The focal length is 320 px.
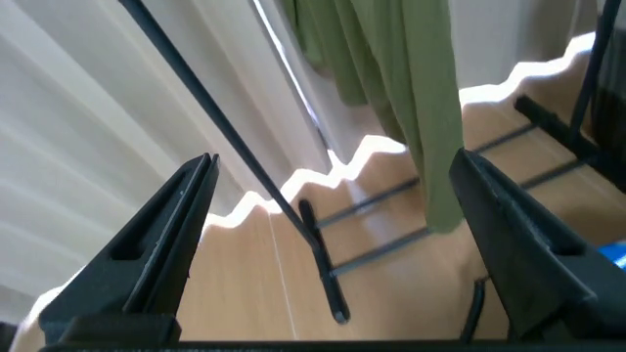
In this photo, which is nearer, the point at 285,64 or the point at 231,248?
the point at 285,64

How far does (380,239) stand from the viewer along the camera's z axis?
894mm

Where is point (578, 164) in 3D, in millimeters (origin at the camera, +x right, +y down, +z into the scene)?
(709, -32, 823)

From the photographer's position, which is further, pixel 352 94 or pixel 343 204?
pixel 343 204

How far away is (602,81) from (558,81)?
0.210 m

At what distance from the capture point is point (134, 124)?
77.1cm

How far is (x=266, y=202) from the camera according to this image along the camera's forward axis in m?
1.105

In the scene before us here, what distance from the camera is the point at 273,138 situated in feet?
2.946

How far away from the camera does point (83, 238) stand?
38.08 inches

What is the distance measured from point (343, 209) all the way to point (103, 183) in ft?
2.236

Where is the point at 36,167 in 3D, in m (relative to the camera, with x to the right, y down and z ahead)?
(-0.670, -0.022, 0.771)

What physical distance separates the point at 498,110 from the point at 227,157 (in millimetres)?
864

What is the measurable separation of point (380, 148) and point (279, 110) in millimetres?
397

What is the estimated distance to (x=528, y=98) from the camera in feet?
3.172

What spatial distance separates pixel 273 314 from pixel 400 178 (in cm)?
55.1

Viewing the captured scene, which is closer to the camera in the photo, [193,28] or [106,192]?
[193,28]

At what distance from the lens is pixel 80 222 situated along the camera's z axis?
0.923 m

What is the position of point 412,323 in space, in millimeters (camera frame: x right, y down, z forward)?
(242, 345, 741)

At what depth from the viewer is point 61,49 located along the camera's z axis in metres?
0.619

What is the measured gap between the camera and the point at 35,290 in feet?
3.504

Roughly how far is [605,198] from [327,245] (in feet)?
2.330
